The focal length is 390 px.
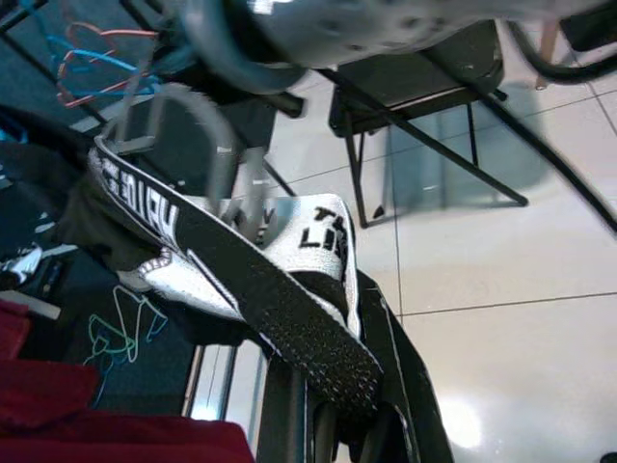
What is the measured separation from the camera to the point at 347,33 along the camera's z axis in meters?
0.151

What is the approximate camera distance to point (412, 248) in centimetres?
108.5

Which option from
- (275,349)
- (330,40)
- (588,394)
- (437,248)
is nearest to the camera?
(275,349)

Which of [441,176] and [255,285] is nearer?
[255,285]

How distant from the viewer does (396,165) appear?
1280 millimetres

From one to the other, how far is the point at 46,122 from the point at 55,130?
0.045 ft

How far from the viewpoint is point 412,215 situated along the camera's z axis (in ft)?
3.759

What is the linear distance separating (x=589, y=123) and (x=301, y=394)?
49.93 inches

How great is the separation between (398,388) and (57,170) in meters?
0.491

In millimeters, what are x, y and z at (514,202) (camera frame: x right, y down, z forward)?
(530, -76, 1019)

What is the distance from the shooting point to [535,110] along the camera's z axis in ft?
3.756

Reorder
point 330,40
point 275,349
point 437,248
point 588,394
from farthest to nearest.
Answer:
point 437,248 → point 588,394 → point 330,40 → point 275,349

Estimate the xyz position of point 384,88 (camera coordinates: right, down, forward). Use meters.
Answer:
(0.160, -0.321, 0.871)

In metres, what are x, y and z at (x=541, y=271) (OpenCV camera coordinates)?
(0.528, 0.093, 0.895)

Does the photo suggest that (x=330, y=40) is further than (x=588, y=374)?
No

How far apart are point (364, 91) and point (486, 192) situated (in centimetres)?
45.5

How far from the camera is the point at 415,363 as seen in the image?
0.075 meters

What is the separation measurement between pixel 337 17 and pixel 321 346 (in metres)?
0.129

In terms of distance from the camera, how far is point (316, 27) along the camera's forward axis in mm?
151

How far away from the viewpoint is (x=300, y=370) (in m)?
0.064

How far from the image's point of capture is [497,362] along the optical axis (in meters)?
0.841

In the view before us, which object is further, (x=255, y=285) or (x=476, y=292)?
(x=476, y=292)

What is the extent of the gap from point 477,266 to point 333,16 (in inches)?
36.67
